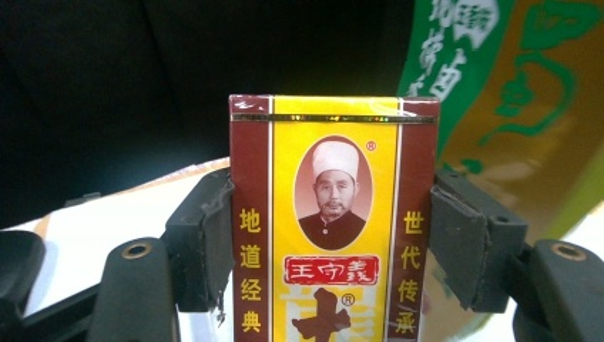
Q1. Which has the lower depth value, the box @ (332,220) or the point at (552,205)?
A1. the box @ (332,220)

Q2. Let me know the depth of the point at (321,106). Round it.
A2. 9 cm

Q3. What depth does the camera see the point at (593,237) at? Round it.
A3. 28 cm

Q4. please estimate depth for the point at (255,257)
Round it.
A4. 9 cm

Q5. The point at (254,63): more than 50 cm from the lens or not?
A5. yes

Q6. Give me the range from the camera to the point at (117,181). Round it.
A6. 118 cm

